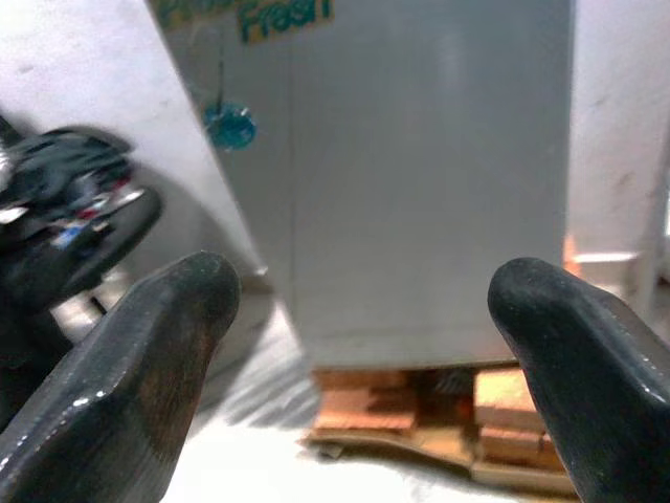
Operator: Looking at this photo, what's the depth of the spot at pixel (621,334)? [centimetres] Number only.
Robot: 6.7
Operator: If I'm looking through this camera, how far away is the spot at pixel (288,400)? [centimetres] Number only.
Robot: 110.5
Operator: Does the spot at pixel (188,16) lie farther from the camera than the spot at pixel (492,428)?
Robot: No.
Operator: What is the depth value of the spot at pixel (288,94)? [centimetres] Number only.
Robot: 51.1
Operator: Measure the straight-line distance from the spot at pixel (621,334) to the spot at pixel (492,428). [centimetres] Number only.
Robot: 77.4
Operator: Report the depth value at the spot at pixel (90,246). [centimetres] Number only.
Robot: 95.4
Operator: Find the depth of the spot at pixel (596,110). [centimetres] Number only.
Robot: 85.1
